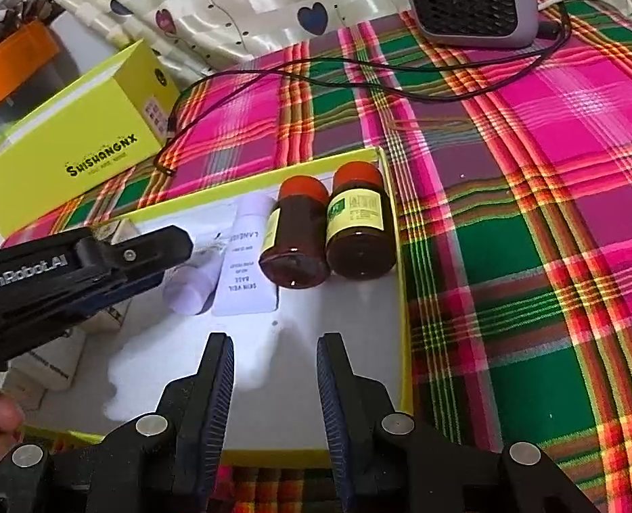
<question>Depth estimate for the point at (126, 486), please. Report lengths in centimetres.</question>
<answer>5.9 cm.</answer>
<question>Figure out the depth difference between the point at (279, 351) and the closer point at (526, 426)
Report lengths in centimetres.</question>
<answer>5.9 cm.</answer>
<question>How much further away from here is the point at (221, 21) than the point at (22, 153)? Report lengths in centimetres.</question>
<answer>11.9 cm.</answer>
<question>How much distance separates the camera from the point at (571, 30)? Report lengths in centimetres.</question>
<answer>29.0 cm.</answer>
